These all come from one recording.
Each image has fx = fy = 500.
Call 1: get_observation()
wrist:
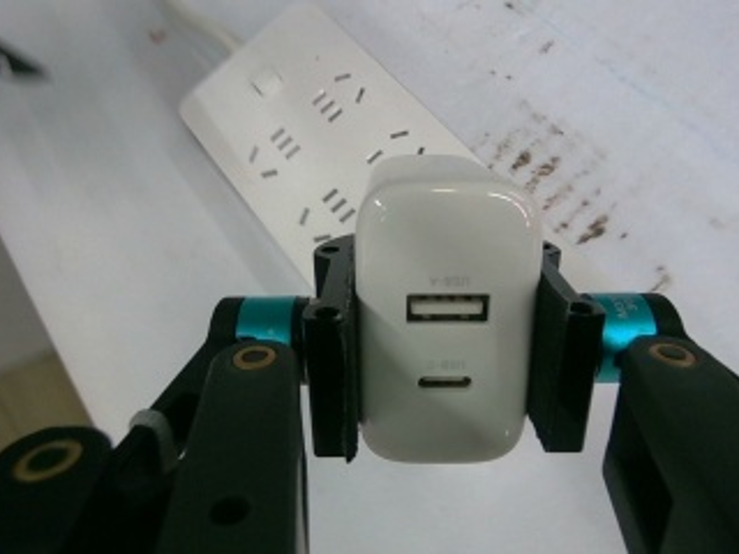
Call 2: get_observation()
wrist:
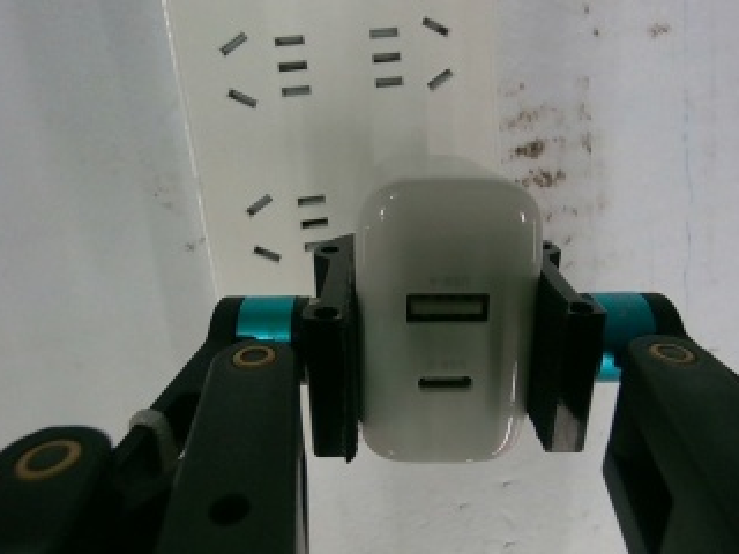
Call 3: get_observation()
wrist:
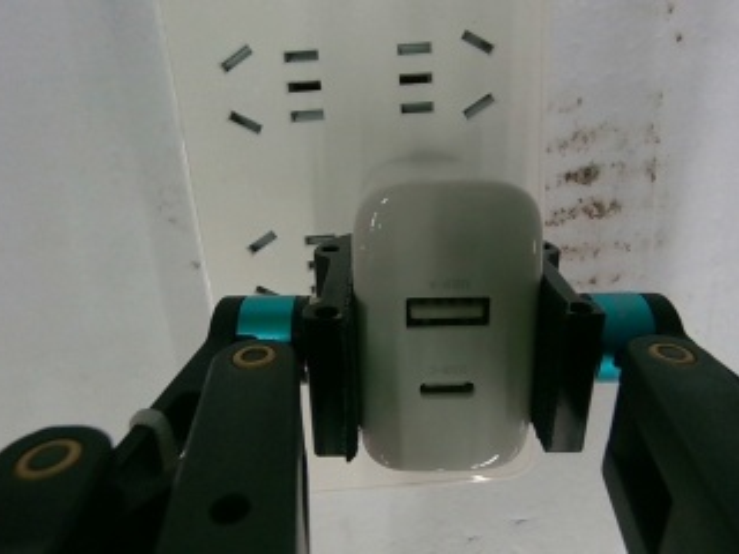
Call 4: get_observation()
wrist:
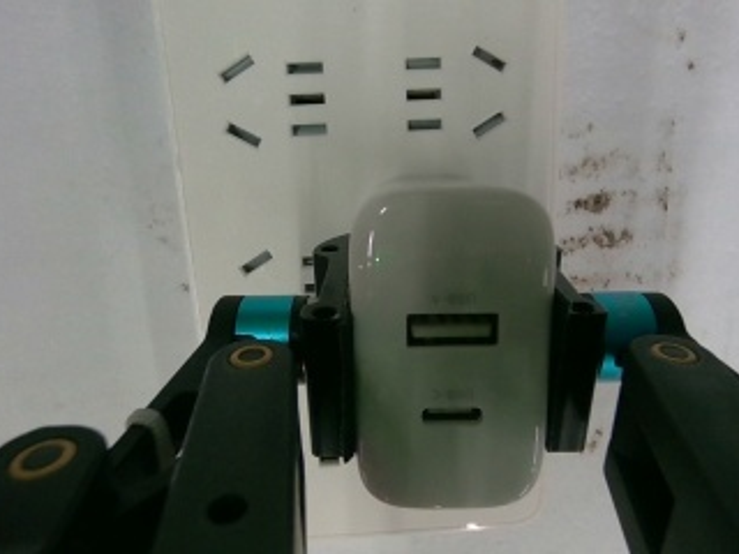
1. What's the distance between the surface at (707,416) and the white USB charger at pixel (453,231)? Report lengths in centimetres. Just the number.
4.3
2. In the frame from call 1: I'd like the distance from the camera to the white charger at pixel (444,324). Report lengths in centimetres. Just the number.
9.2
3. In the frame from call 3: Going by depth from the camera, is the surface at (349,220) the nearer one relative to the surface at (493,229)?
No
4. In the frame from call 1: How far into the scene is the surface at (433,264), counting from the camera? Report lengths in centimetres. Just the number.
8.9
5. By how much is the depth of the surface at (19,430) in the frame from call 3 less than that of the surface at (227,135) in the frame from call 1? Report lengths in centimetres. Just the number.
6.4
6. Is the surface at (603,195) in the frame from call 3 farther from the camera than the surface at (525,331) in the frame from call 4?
Yes
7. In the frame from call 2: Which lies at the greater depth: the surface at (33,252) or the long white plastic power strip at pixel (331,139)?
surface at (33,252)
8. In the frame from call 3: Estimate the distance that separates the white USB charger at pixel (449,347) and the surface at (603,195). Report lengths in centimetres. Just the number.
9.0
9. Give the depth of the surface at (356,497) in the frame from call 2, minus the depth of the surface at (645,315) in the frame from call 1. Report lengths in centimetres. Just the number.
10.3
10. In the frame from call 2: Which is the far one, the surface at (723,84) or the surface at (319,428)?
surface at (723,84)
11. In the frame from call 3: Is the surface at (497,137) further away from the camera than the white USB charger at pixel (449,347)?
Yes
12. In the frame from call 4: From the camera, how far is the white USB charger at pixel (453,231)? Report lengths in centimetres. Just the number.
8.2
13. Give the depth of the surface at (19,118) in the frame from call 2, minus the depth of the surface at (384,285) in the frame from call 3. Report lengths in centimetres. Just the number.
6.6
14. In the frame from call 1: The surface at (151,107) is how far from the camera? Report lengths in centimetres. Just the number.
29.1
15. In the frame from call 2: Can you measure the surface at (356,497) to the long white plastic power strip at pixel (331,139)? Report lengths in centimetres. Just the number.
13.3
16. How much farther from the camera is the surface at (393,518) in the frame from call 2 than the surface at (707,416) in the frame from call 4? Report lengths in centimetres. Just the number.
13.4
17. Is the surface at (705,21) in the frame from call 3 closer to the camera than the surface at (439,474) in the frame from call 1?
Yes
